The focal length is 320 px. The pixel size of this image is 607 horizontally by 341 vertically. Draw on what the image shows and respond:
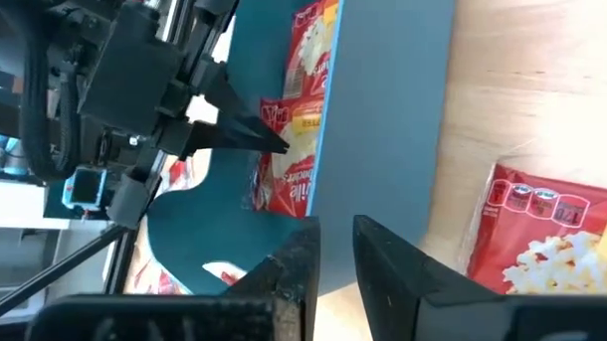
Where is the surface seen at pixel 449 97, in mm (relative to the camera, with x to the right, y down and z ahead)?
(92, -46, 203)

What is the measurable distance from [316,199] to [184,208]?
17.1 cm

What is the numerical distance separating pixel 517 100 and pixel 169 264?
0.788 feet

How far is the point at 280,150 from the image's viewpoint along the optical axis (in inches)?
10.16

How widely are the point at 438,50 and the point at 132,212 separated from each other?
0.221 metres

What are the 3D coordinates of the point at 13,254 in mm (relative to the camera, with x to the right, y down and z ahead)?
(-3859, 1112, 4222)

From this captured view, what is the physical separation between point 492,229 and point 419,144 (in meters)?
0.057

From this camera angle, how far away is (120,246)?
65.3 cm

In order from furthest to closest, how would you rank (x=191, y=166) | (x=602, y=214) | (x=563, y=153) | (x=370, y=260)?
(x=191, y=166), (x=563, y=153), (x=602, y=214), (x=370, y=260)

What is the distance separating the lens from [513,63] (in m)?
0.178

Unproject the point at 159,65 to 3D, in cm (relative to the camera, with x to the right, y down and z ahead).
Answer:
(-7.6, -5.6, 16.9)

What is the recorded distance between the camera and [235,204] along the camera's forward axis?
29.1cm

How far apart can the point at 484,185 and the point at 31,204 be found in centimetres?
546.8

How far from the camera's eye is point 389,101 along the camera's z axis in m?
0.160

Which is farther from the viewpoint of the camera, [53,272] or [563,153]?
[53,272]

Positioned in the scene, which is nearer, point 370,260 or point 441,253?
point 370,260

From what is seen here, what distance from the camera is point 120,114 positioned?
171 millimetres

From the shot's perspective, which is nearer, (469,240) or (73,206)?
(469,240)

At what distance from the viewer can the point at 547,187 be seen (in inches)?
5.89

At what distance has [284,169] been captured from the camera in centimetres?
26.8

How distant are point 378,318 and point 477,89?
0.163 metres

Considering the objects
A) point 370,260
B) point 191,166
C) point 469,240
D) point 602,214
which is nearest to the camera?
point 370,260

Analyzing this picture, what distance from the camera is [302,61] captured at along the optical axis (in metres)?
0.264
